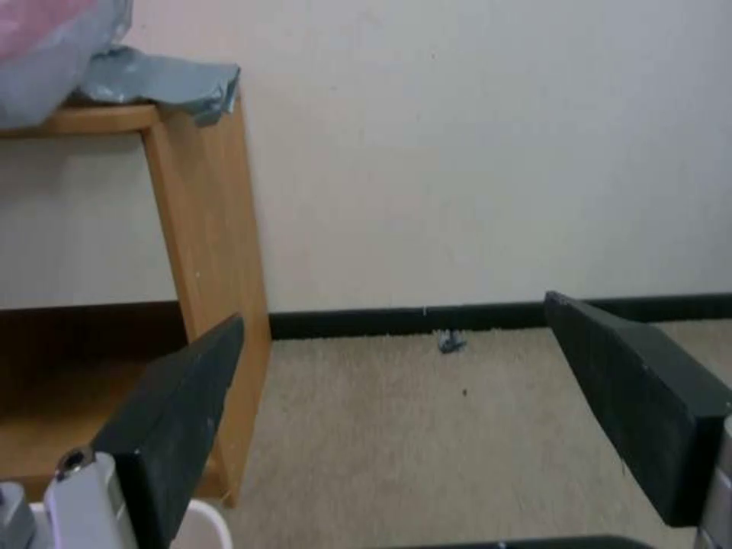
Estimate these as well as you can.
deeper object, the point at 113,280 vs the point at 499,104 ... the point at 499,104
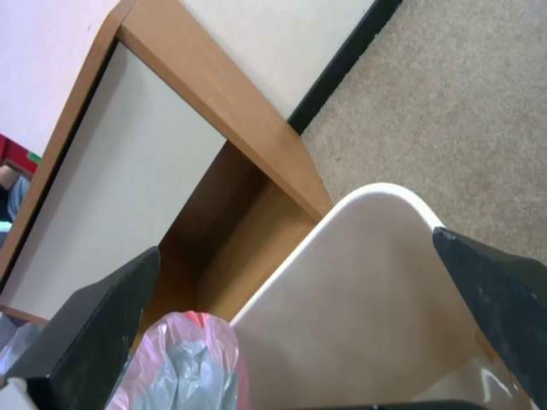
deeper object, the point at 99,216 vs the point at 68,83 ... the point at 68,83
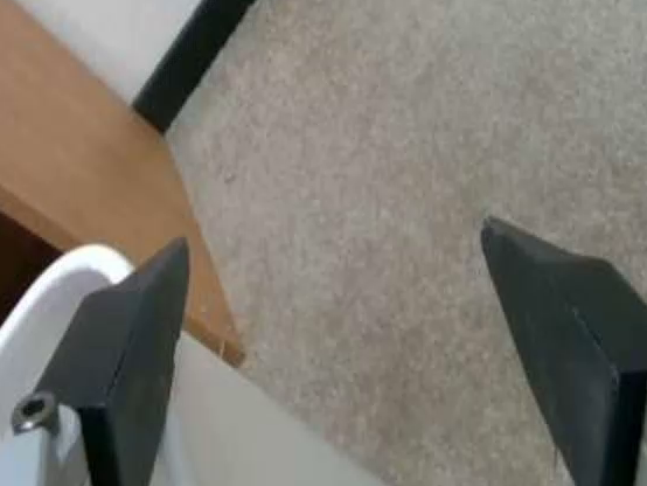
deeper object, the point at 391,306 vs the point at 2,355 ... the point at 391,306
